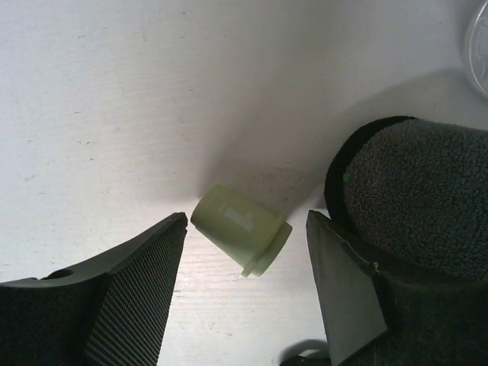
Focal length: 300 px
[request] tool tip to the cup, distance please
A rough figure will do.
[reply] 0.02 metres.
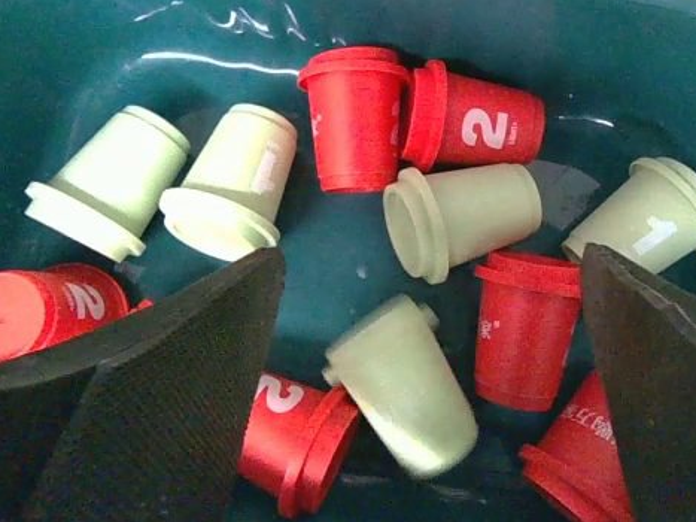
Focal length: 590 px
[request] tool tip to the paper cup seen at <389, 361>, distance please
A rough figure will do.
[reply] 0.03 metres.
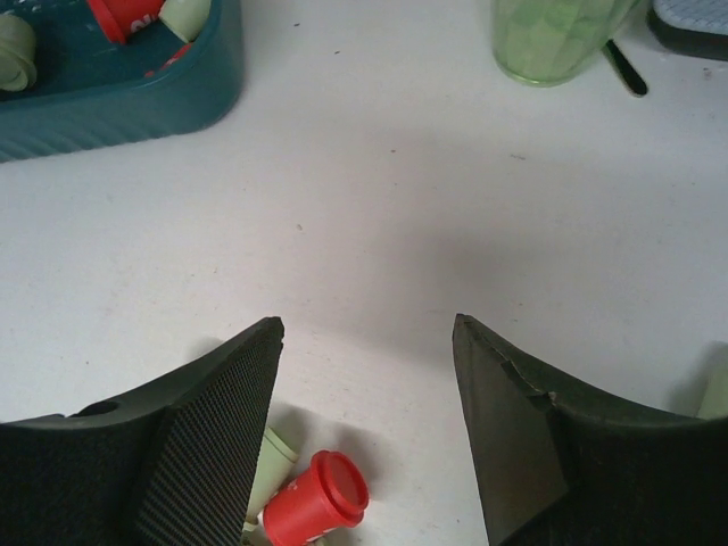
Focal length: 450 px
[request] tool tip to the green cup seen at <547, 40>, distance please
A rough figure will do.
[reply] 0.19 metres.
